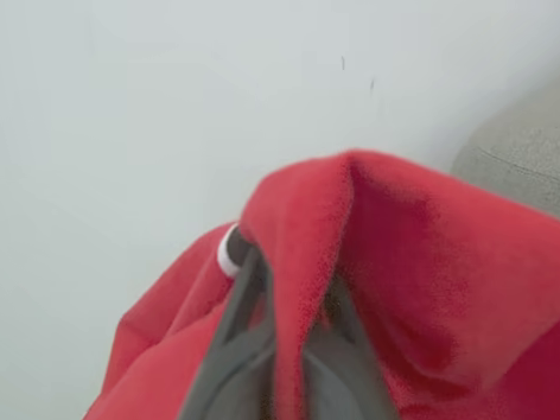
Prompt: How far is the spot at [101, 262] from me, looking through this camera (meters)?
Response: 0.522 m

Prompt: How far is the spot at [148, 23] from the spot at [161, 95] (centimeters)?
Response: 6.0 cm

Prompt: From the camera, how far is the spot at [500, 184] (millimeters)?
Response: 495 mm

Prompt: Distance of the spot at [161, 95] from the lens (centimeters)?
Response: 50.3 cm

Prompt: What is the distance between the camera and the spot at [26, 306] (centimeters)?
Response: 49.6 cm

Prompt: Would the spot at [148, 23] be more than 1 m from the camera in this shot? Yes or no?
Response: no

